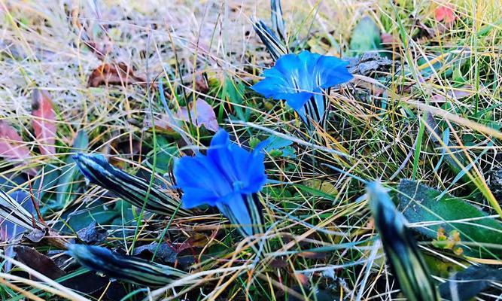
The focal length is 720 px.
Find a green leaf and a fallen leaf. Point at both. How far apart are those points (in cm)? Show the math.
Green leaf: pixel (235, 96), depth: about 42.7 cm
Fallen leaf: pixel (44, 121), depth: about 45.9 cm
Difference in the image plane: about 12.4 cm
Depth difference = 45.9 - 42.7 = 3.2 cm
Total distance = sqrt(difference in the image plane^2 + depth difference^2) = sqrt(12.4^2 + 3.2^2) = 12.8 cm
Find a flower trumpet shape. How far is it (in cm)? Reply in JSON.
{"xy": [124, 266], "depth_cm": 27.5}
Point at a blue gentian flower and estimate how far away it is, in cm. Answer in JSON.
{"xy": [224, 181], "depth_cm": 27.6}
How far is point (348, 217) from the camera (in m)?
0.323
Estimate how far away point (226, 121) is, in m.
0.412
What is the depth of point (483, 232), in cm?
29.9
